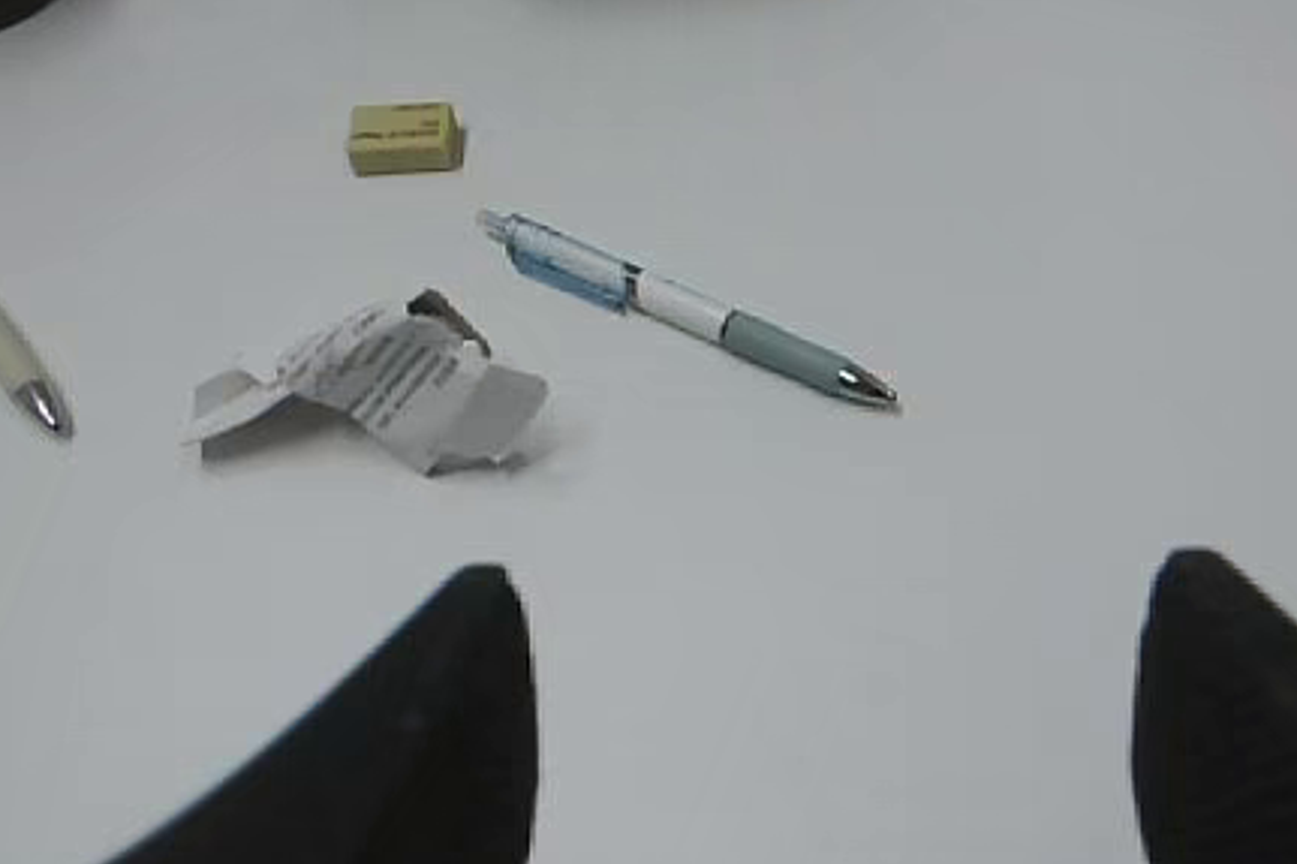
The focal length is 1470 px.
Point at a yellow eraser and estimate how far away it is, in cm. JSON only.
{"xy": [398, 133], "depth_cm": 48.0}
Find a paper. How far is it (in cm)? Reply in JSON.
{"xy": [404, 365], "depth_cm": 39.0}
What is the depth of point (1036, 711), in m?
0.363
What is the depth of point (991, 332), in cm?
43.7
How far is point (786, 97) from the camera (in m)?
0.502
